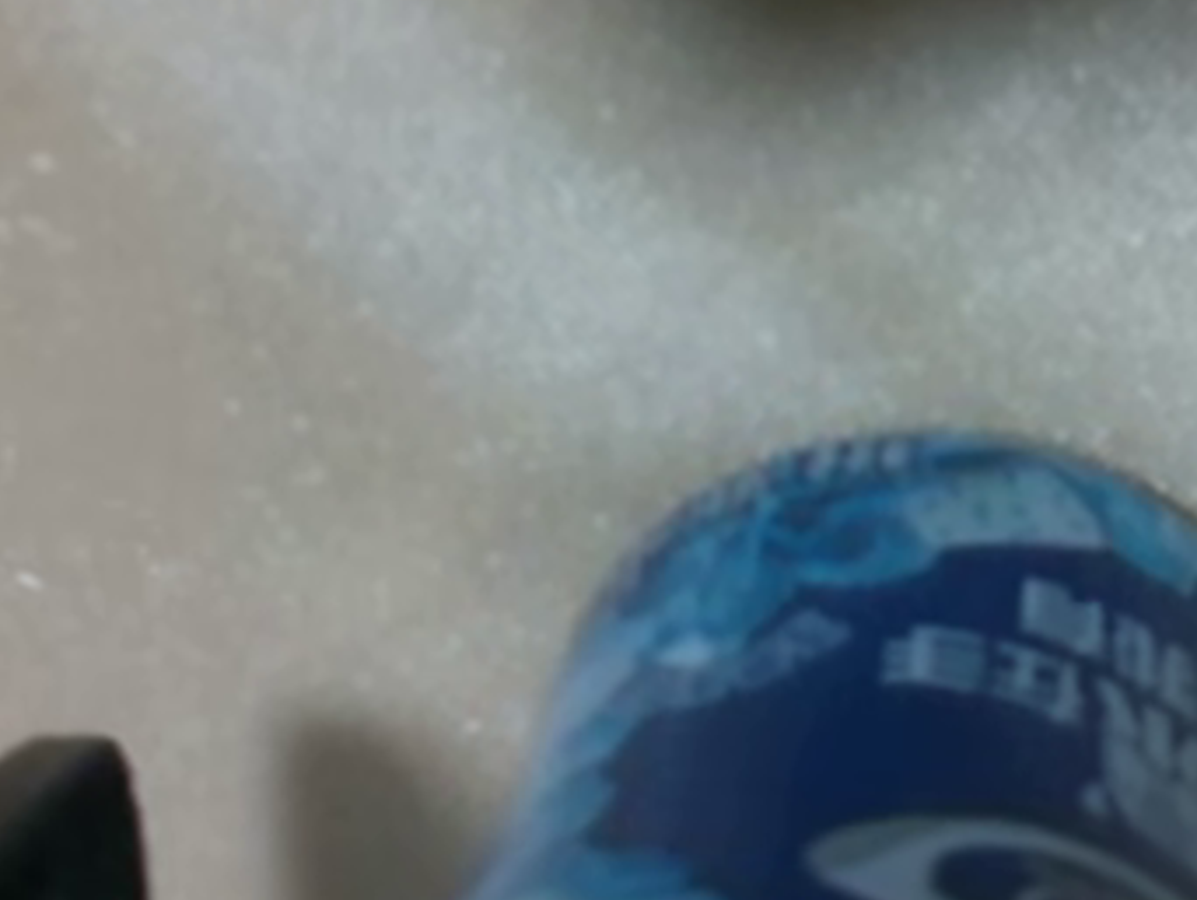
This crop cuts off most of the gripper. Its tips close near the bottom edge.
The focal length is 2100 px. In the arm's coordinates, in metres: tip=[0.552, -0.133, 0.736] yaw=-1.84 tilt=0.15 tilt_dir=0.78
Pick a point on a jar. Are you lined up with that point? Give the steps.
Jar: at (960, 887)
Going straight down, the gripper lands at: (979, 771)
Offset right in the image ≈ 0.002 m
Offset up in the image ≈ 0.017 m (as if seen from straight overhead; perspective puts the point's pixel below the landing spot)
Image right, in the arm's axes = (cos(yaw), sin(yaw)) = (cos(-1.84), sin(-1.84)) = (-0.266, -0.964)
Image up, in the arm's axes = (-sin(yaw), cos(yaw)) = (0.964, -0.266)
Move = offset right · image right + offset up · image up = 0.002 · (-0.266, -0.964) + 0.017 · (0.964, -0.266) = (0.016, -0.006) m
New position = tip + move = (0.552, -0.133) + (0.016, -0.006) = (0.568, -0.139) m
Distance to move = √(0.016² + (-0.006)²) = 0.017 m
Lined up (within 0.02 m)? 0.017 < 0.02, so yes
